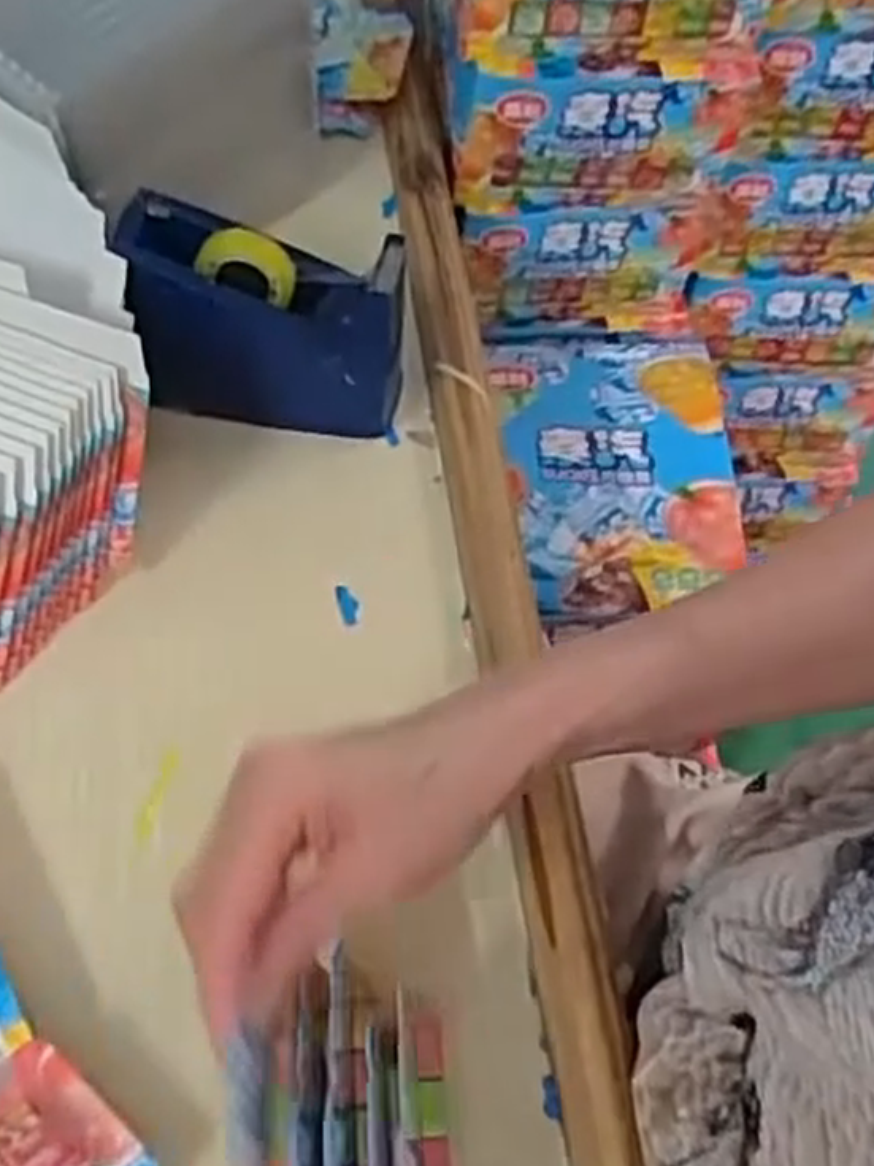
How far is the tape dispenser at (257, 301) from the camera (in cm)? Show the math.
Edge pixels: (125, 299), (403, 299)
True size ~ 12.5 cm
Size in pixels = 403 - 125 = 278 px
Focal length ~ 1250 px
Depth = focal length * true size / size in pixels = 1250 * 12.5 / 278 = 56.2 cm
